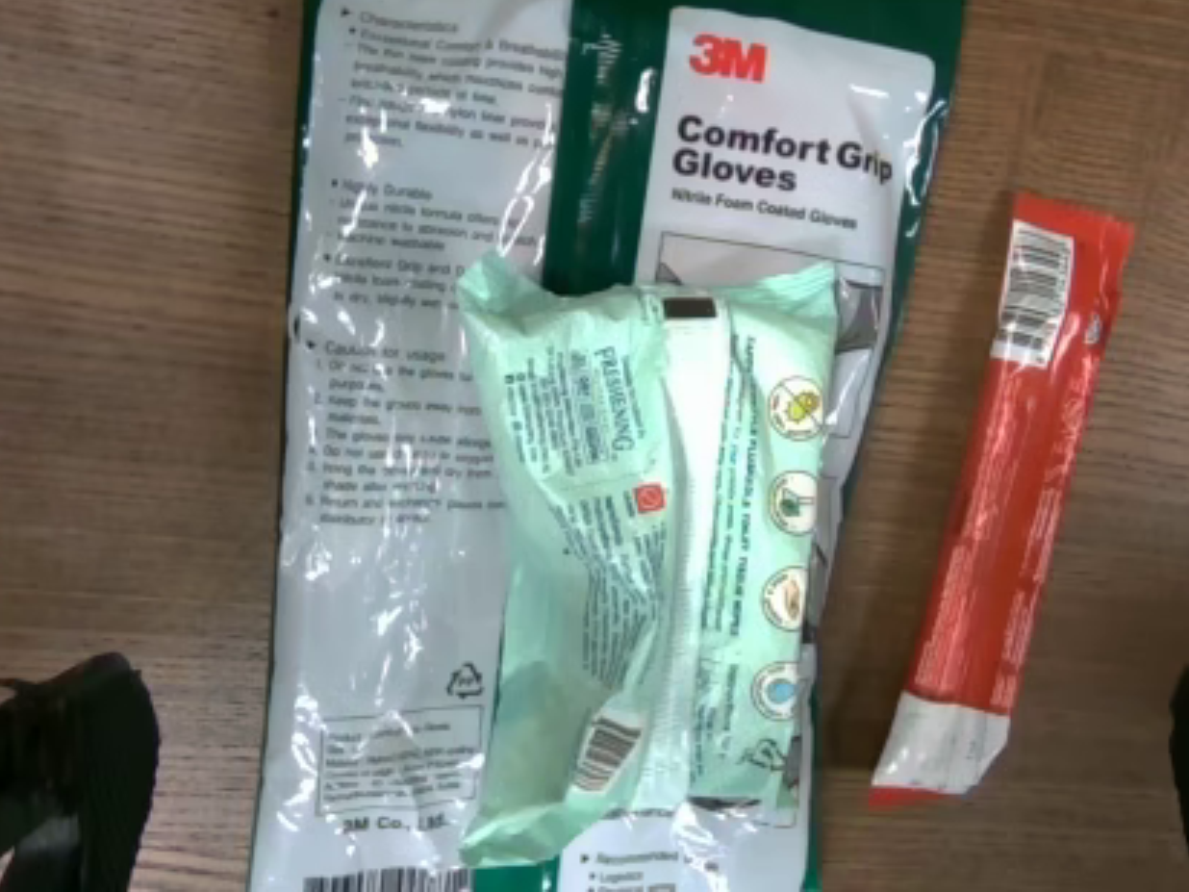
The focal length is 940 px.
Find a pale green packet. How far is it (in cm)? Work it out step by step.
Location: (647, 382)
Endpoints: (647, 286), (650, 806)
Size in pixels = √((650 - 647)² + (806 - 286)²) = 520 px
True size ≈ 10.8 cm
Distance from the camera = focal length × true size / size in pixels = 940 × 10.8 / 520 = 19.5 cm
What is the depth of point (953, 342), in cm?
22.8
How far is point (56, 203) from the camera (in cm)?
20.0
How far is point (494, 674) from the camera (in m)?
0.202
